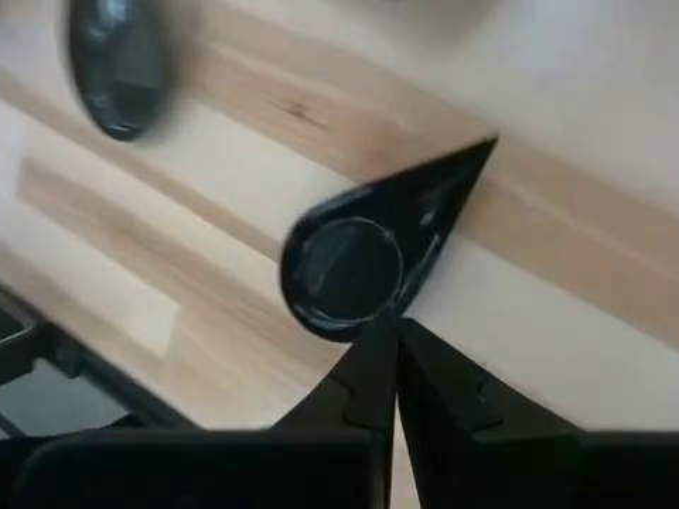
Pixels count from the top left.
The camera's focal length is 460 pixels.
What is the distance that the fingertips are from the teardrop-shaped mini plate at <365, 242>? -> approximately 5 cm
